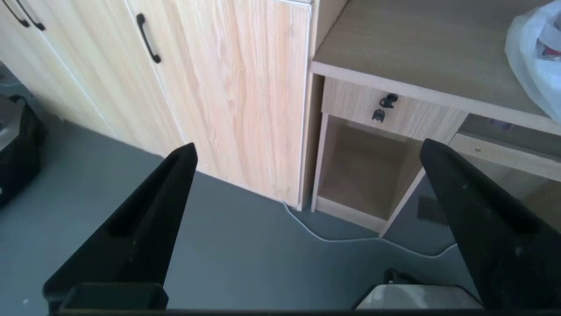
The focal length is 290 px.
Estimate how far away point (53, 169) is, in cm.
130.3
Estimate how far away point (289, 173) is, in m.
0.939
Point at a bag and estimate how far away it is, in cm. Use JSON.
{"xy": [535, 34], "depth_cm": 51.0}
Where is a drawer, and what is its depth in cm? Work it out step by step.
Pixel: (419, 119)
Edges: (323, 91), (457, 130)
Size in the image = sqrt((457 - 323)^2 + (130 - 91)^2) = 140 px
True size: about 29.7 cm
Depth = focal length * true size / size in the image = 290 * 29.7 / 140 = 61.5 cm
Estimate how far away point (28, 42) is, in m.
0.941
